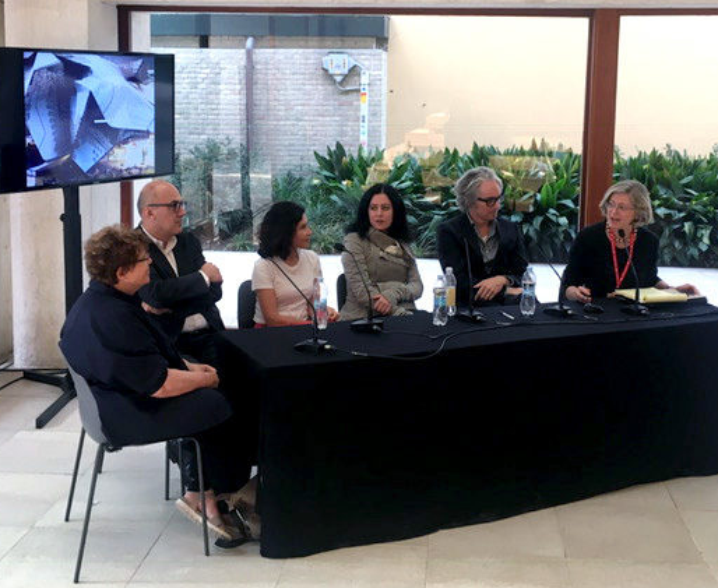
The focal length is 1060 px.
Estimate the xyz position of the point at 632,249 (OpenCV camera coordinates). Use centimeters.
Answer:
(144, -24, 557)

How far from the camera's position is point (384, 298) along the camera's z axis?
5605mm

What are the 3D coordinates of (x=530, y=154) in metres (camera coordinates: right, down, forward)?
(1.12, -0.92, 6.91)

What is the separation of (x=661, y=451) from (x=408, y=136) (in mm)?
2852

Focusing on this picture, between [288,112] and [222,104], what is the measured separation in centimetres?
44

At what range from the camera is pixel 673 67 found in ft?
21.9

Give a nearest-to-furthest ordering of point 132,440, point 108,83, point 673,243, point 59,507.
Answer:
point 132,440
point 59,507
point 108,83
point 673,243

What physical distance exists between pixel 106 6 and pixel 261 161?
1.38 meters

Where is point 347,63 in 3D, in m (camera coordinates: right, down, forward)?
(-0.08, -1.49, 6.85)

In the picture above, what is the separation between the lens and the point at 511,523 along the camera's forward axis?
14.9 feet

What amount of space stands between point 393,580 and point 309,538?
38cm

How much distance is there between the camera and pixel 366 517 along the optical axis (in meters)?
4.26

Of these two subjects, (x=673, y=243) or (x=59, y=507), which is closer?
(x=59, y=507)

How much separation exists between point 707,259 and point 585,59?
1529mm

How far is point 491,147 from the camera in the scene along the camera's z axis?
6905 millimetres

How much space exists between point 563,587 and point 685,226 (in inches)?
140

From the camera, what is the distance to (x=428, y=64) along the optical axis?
22.3ft

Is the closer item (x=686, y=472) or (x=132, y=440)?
(x=132, y=440)

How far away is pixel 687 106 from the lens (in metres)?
6.74

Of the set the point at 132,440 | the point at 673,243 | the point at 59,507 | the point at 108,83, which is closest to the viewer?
the point at 132,440

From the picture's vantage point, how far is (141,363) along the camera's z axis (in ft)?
12.7

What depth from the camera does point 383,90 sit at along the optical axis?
689cm

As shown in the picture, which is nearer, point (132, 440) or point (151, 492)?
point (132, 440)
